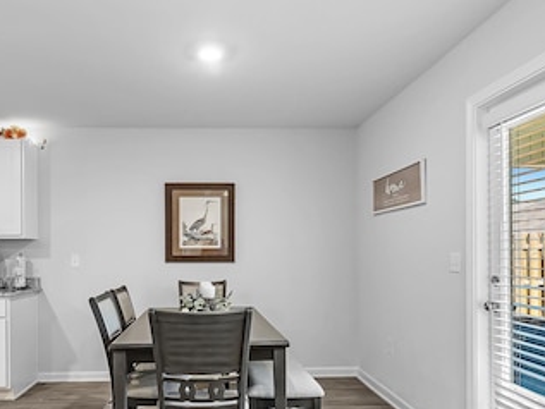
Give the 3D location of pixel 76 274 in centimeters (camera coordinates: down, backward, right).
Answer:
(67, -514, -188)

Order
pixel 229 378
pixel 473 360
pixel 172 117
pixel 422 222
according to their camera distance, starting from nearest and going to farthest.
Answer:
pixel 229 378 < pixel 473 360 < pixel 422 222 < pixel 172 117

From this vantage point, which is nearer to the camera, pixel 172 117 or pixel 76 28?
pixel 76 28

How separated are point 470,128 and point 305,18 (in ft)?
3.65

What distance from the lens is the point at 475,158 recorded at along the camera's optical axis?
3.19 metres

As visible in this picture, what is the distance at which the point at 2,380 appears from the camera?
4331 millimetres

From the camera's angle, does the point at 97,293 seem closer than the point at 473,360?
No

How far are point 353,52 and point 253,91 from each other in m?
0.98

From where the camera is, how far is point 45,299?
508 centimetres

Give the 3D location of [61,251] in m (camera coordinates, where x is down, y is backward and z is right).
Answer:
(0.45, -5.14, -2.03)

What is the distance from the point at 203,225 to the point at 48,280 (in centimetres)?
156

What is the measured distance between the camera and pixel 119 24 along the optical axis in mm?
2841

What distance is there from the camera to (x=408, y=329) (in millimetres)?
4177

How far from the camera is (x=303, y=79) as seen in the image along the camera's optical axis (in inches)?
154

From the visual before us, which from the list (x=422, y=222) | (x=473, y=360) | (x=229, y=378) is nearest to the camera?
(x=229, y=378)

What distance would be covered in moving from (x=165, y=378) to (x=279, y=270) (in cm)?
299

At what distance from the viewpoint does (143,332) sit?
10.5 ft

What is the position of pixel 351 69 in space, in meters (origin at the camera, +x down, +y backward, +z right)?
(-0.88, -3.75, 0.50)

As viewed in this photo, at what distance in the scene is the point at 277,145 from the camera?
18.0 feet

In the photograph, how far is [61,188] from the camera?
516 cm

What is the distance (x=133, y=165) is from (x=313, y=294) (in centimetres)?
214

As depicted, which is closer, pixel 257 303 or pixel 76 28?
pixel 76 28

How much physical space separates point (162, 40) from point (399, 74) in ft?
5.56
